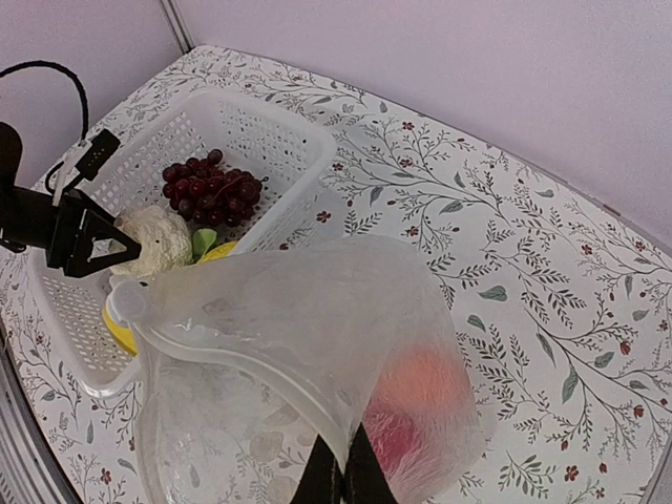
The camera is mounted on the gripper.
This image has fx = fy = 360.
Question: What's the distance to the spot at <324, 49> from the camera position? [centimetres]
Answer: 54.3 cm

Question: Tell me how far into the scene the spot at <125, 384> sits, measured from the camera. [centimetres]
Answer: 25.5 cm

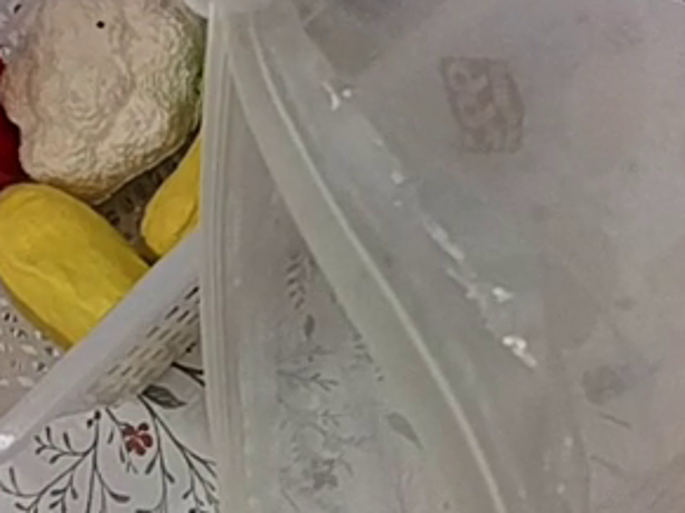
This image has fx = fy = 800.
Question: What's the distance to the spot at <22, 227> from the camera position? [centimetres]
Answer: 31.9 cm

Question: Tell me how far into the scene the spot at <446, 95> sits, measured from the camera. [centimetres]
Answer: 32.1 cm

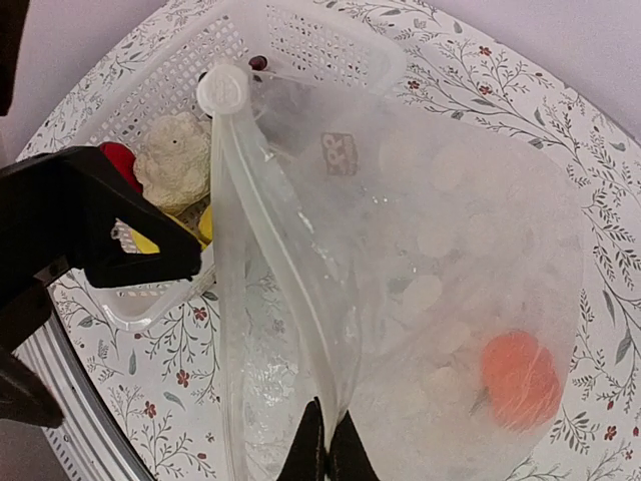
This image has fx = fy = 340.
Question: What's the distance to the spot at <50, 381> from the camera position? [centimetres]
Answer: 35.0 cm

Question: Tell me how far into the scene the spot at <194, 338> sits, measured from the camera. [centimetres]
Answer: 33.2 cm

